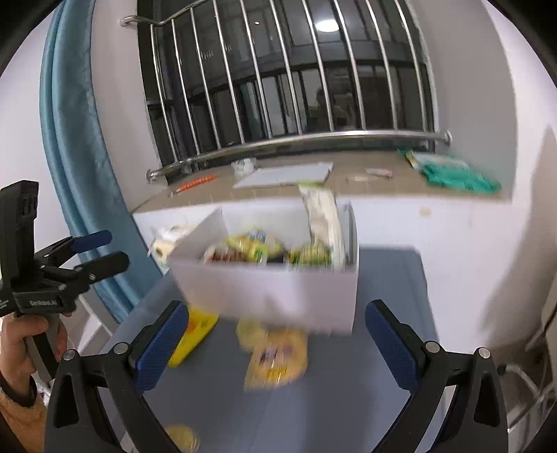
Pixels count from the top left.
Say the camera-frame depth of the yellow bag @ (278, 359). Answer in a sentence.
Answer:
It's about 9.4 in away.
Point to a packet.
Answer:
(195, 330)
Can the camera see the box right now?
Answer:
Yep
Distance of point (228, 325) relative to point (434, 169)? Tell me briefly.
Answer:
Approximately 22.4 in.
